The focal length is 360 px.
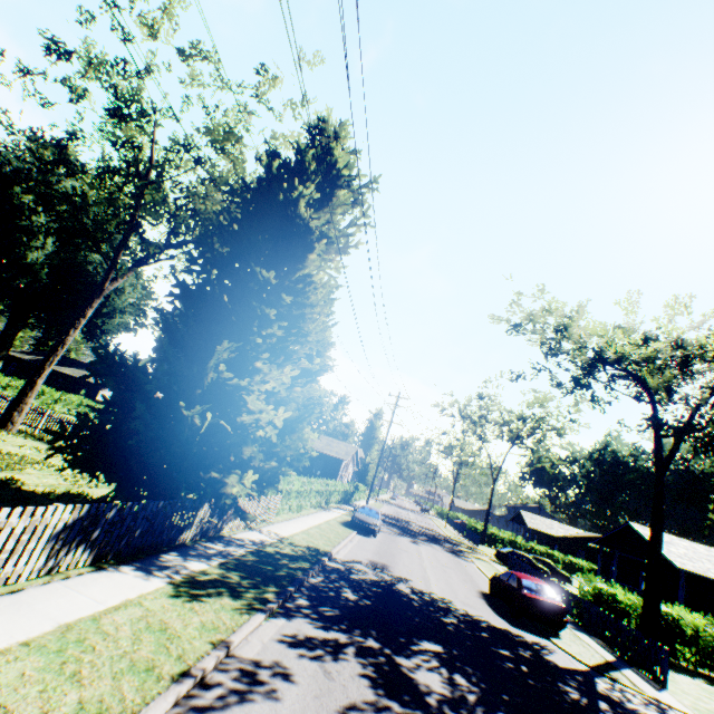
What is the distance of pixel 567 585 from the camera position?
35375mm

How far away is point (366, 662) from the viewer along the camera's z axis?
7391mm

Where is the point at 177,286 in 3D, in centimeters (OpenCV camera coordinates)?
(-600, -238, 1197)

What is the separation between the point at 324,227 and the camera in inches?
552

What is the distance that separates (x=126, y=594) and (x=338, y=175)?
13.3m

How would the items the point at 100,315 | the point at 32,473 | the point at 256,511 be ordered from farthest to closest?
the point at 100,315
the point at 256,511
the point at 32,473

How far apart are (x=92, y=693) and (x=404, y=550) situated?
21157 millimetres

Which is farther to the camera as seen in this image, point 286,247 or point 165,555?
point 286,247

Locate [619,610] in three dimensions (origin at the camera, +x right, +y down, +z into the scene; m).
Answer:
(13.17, 12.72, 17.89)

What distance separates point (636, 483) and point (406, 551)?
8146cm

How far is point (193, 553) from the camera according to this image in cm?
976

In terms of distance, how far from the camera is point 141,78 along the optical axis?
646 inches

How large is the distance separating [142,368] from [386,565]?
546 inches

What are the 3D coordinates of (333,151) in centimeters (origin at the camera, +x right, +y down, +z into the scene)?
(-92, -794, 1377)

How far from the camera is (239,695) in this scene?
17.2 feet

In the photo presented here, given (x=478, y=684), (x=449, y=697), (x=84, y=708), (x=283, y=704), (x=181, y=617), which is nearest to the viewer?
(x=84, y=708)

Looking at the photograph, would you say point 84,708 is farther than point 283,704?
No

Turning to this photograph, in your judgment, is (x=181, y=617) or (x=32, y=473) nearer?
(x=181, y=617)

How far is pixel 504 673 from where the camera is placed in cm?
916

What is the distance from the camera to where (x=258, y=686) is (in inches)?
219

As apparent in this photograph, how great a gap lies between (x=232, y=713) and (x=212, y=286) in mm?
8990

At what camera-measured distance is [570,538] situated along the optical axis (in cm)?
5616

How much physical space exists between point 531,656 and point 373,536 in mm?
13815
